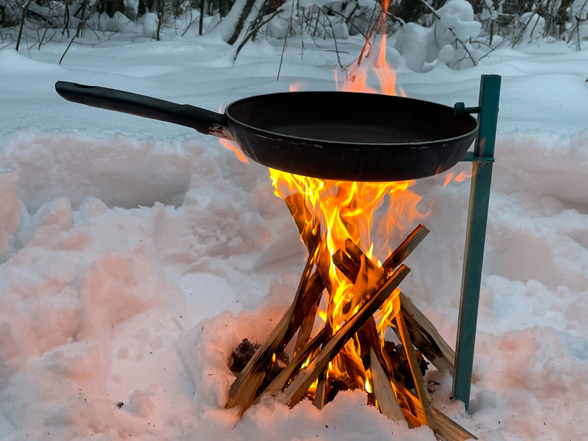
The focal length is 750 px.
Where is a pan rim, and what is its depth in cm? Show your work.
Location: (341, 143)
Endpoints: (224, 115), (477, 129)
Apparent size = √((477 - 224)² + (129 - 115)²) = 253 px
Real size ≈ 25.2 cm
Distance = focal length × real size / apparent size = 750 × 25.2 / 253 = 74.7 cm
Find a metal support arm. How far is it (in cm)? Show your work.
Location: (474, 235)
Endpoints: (467, 409), (491, 75)
Apparent size = √((491 - 467)² + (409 - 75)²) = 335 px
Real size ≈ 40.1 cm
Distance = focal length × real size / apparent size = 750 × 40.1 / 335 = 89.8 cm
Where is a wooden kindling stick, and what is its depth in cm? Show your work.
Location: (274, 343)
Endpoints: (232, 406), (315, 253)
Apparent size = √((315 - 232)² + (406 - 253)²) = 174 px
Real size ≈ 22.5 cm
Distance = focal length × real size / apparent size = 750 × 22.5 / 174 = 97.0 cm
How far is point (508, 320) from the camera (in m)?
1.171
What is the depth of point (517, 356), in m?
1.026
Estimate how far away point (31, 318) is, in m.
1.041
